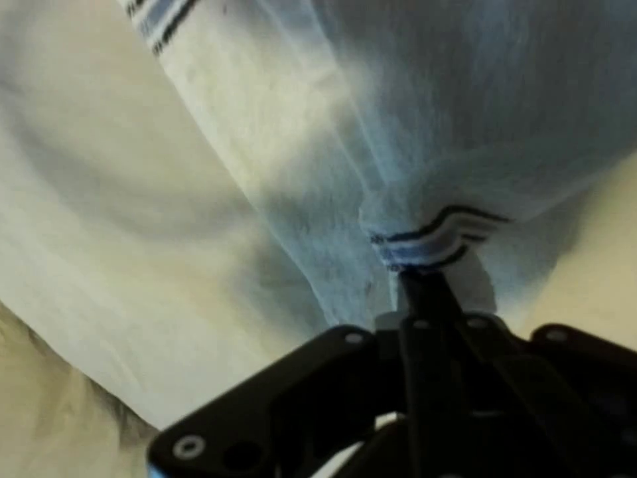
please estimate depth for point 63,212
Somewhere near 23.4 cm.
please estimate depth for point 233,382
Somewhere near 28.4 cm.
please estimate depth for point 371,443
Somewhere near 9.0 cm.
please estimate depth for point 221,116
Somewhere near 19.7 cm.
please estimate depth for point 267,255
Somewhere near 23.3 cm.
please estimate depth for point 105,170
Somewhere near 21.8 cm.
